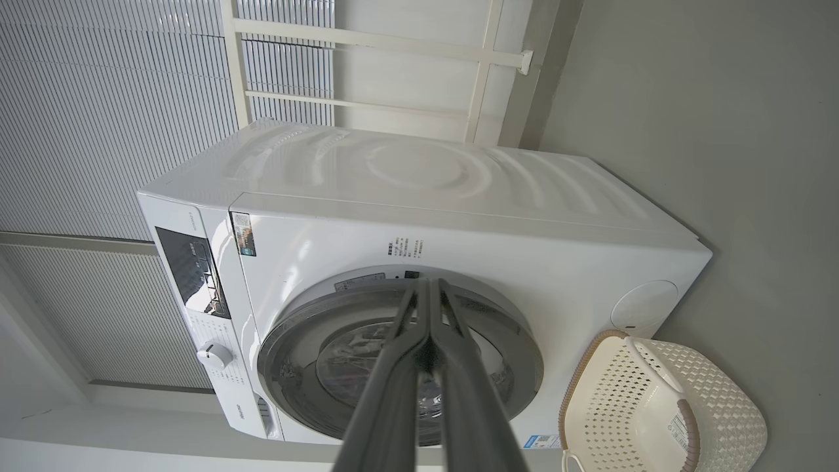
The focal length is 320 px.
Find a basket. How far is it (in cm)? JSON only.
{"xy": [657, 413], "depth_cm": 55.2}
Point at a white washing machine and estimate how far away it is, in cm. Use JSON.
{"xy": [307, 215], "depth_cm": 40.8}
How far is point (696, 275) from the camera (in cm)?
46.0
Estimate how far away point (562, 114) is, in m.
0.939
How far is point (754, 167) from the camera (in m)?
0.415
